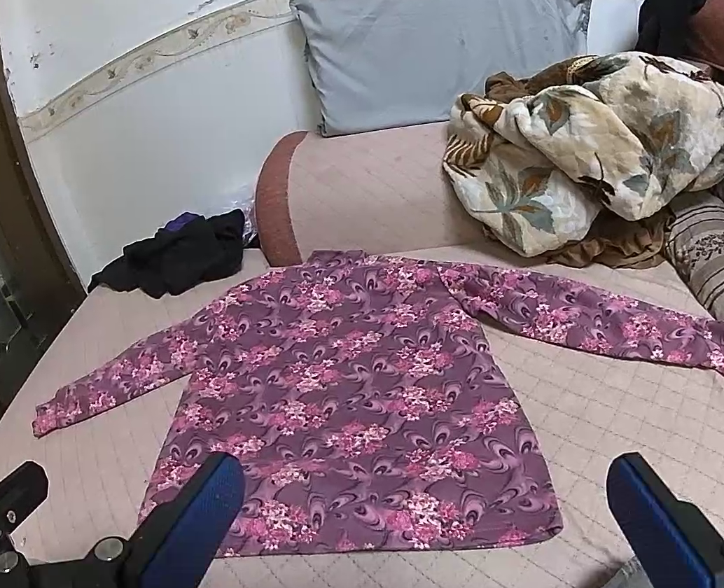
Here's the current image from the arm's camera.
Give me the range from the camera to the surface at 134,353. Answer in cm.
66.9
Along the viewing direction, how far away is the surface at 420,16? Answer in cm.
77.2
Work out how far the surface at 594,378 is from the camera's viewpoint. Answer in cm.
44.0
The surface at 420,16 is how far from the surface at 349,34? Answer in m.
0.155
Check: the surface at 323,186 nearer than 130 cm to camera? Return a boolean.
True
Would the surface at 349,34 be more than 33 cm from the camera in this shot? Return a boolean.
True
